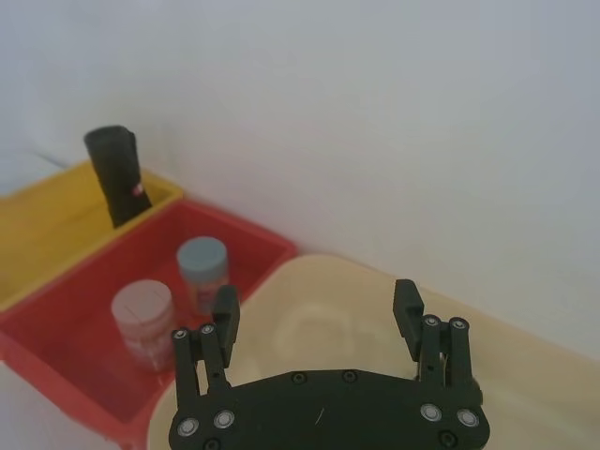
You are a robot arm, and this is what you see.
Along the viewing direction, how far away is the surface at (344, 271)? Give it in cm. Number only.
38.6
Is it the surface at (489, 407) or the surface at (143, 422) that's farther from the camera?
surface at (489, 407)
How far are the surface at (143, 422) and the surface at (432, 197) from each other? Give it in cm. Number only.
27.7
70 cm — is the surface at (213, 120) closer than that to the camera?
yes
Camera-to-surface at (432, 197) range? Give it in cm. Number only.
31.0
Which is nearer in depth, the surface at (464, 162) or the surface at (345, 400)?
surface at (345, 400)
